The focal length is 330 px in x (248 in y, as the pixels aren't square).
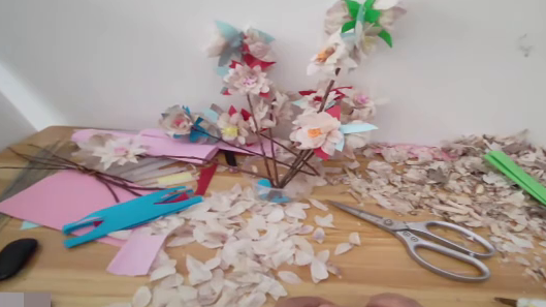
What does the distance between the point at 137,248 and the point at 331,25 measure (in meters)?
0.445

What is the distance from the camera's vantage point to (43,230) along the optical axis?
0.423 metres

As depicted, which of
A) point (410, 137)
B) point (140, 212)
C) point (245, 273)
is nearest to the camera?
point (245, 273)

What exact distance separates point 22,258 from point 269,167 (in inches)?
11.75

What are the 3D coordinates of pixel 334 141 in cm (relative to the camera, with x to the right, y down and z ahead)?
(8.0, -2.1, 41.0)

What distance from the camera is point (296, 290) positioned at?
1.106 feet

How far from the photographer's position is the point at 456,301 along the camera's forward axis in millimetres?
324

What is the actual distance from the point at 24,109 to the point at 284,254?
591mm

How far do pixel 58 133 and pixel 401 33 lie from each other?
0.627 meters

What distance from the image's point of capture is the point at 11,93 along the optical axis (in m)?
0.630

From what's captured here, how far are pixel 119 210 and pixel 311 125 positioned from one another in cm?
27.7

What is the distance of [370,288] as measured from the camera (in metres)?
0.336

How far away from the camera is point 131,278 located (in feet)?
1.166

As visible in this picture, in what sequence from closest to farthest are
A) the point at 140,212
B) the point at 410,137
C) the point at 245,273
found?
the point at 245,273, the point at 140,212, the point at 410,137

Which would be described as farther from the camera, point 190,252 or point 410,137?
point 410,137

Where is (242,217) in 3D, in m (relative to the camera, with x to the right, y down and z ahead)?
(-0.037, 0.112, 0.437)

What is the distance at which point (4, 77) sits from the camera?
615mm

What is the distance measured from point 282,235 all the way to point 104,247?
0.200m

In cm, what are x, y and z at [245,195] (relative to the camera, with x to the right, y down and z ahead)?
(-3.6, 8.0, 47.9)

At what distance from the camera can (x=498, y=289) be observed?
33.5 cm

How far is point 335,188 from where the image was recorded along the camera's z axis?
1.622ft
